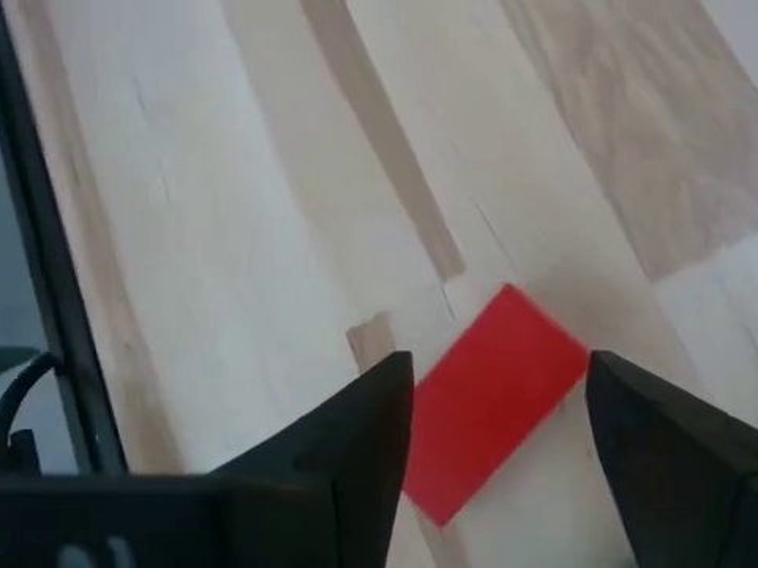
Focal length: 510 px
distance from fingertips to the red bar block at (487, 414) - 0.6 in
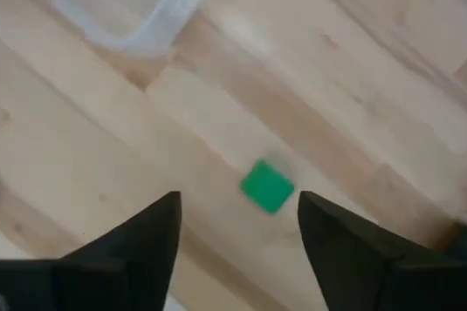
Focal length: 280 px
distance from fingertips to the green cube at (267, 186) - 4.6 in
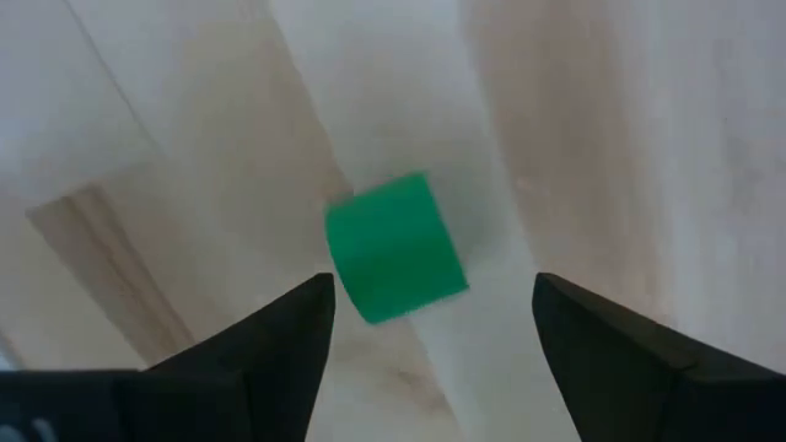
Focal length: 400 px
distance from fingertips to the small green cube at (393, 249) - 0.8 in
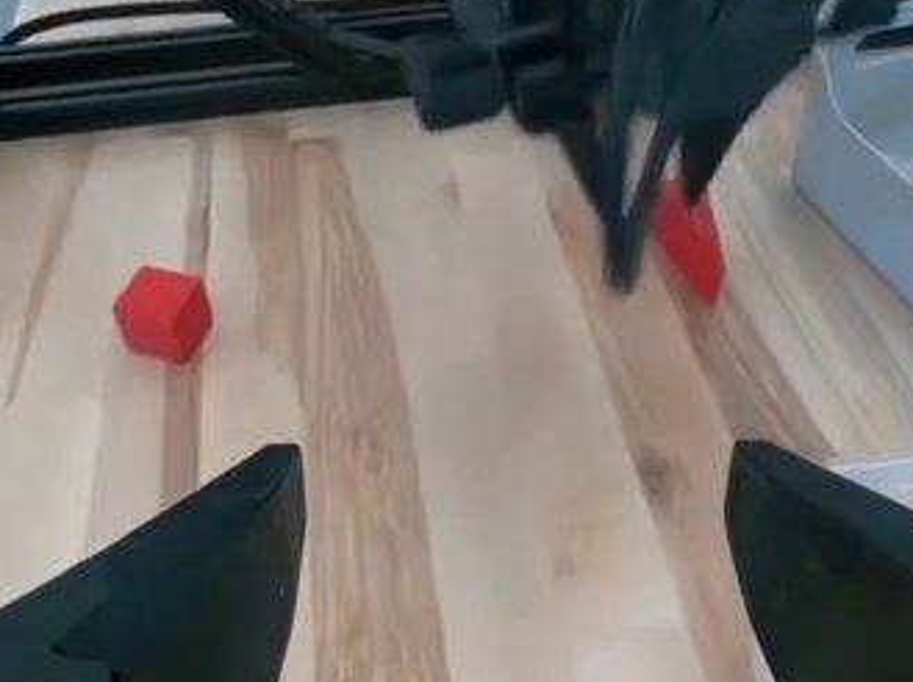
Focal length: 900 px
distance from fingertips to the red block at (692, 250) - 13.4 in
